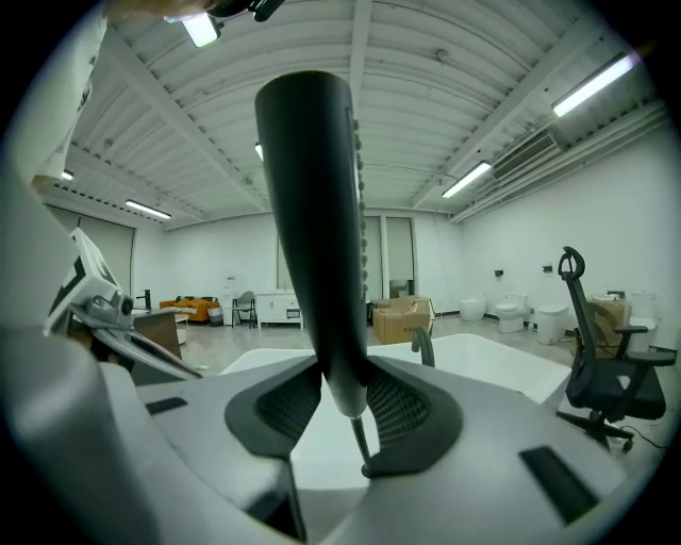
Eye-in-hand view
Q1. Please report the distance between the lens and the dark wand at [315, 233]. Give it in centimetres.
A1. 5.2 centimetres.

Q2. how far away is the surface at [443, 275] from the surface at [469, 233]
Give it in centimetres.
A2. They're about 134.1 centimetres apart.

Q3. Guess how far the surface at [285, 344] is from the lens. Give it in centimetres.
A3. It's about 245.1 centimetres away.

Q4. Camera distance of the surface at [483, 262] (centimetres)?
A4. Maybe 312.8 centimetres.

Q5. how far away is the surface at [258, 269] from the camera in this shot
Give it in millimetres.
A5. Roughly 3697 millimetres.

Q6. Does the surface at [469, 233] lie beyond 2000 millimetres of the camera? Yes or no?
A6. yes

